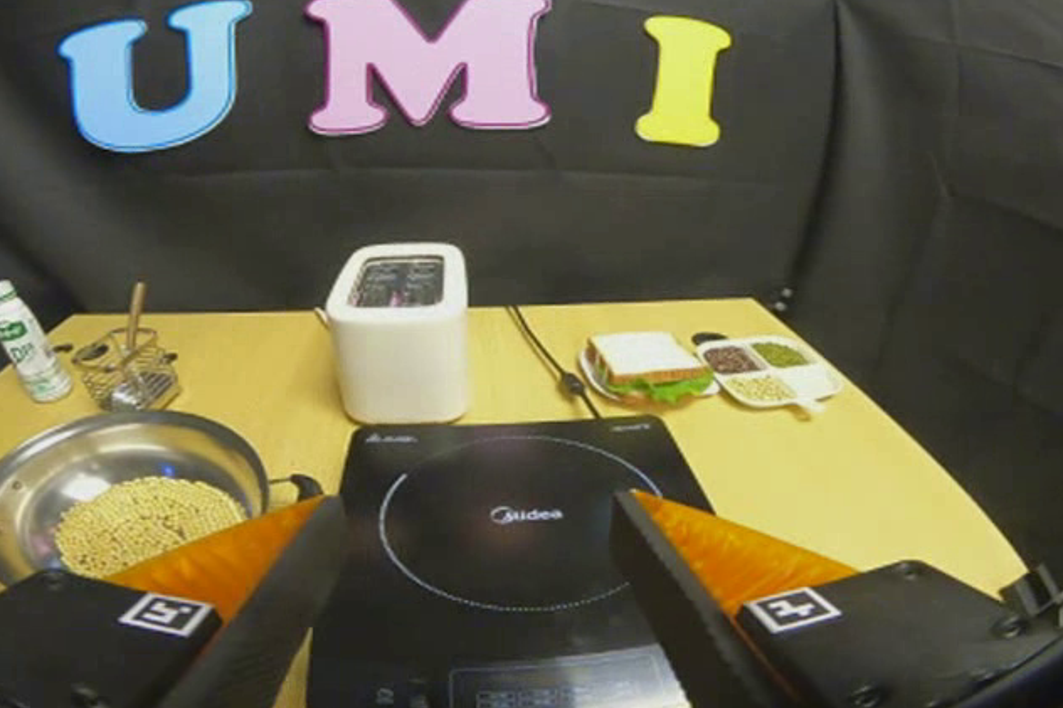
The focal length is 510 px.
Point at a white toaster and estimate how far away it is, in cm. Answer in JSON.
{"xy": [396, 305], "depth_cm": 42.6}
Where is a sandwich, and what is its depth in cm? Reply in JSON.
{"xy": [650, 372], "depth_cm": 49.2}
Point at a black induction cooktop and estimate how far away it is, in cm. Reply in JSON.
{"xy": [478, 633], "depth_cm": 23.2}
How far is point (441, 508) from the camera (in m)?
0.335
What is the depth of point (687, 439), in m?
0.446
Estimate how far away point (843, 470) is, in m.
0.375
